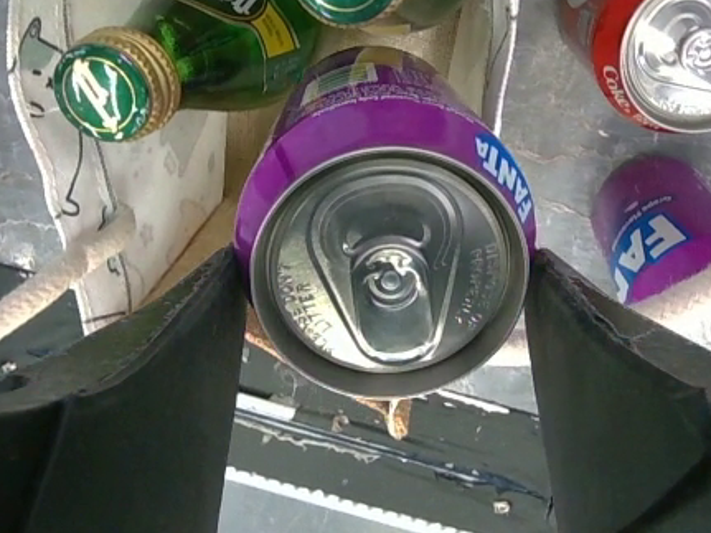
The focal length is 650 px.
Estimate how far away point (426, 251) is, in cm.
12.5
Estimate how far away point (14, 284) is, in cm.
41.4
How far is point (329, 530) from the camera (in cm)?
47.1
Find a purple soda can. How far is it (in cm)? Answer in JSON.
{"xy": [386, 216], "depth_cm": 12.3}
